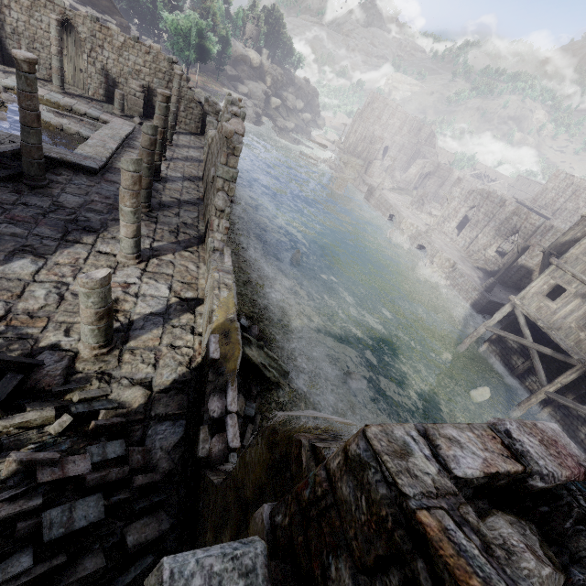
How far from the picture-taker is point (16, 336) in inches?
253

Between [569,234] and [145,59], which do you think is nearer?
[569,234]

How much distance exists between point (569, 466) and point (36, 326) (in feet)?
29.6

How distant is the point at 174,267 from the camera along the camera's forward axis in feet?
33.2

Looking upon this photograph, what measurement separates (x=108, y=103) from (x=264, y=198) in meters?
13.8

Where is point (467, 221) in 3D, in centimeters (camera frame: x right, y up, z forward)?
(2381, 981, 4000)

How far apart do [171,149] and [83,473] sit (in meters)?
19.8

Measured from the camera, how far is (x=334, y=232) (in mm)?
29125

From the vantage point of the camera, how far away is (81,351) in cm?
659

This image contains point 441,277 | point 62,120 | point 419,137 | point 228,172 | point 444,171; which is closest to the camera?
point 228,172

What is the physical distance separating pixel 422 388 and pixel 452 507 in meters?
16.4

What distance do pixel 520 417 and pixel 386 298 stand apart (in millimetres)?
10366

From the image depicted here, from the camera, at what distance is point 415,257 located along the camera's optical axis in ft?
103

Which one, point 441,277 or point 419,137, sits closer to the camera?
point 441,277

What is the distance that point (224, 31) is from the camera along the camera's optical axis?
6353cm

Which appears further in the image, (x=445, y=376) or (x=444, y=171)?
(x=444, y=171)

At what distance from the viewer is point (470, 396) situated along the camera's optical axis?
643 inches

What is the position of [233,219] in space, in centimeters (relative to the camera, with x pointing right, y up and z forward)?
(-430, 528, 2098)

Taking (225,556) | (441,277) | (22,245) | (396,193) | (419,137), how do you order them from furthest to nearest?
(419,137) → (396,193) → (441,277) → (22,245) → (225,556)

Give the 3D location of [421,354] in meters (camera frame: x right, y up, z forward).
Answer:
(7.91, -3.80, 18.02)

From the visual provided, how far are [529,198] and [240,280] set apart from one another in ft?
222

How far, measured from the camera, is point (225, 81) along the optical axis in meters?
77.9

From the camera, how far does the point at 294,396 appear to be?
11.1 metres
